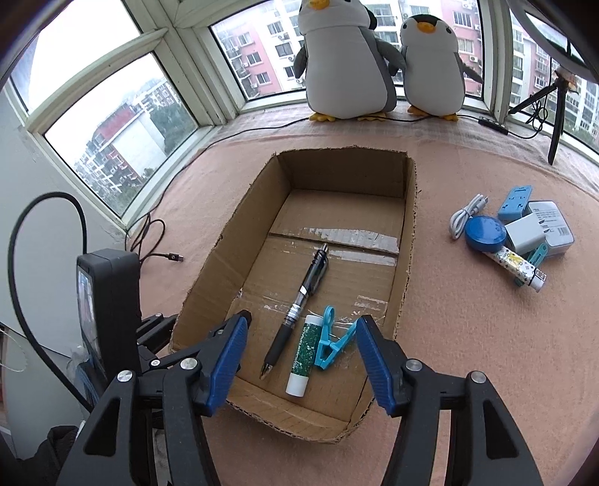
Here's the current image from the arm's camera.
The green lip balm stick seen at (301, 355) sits 17.9 cm from the camera.
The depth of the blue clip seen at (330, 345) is 17.9 cm.
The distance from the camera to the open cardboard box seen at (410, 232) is 16.8 cm.
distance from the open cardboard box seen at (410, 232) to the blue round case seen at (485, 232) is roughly 10.7 cm
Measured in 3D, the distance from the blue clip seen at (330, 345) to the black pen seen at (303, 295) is 5.5 cm.
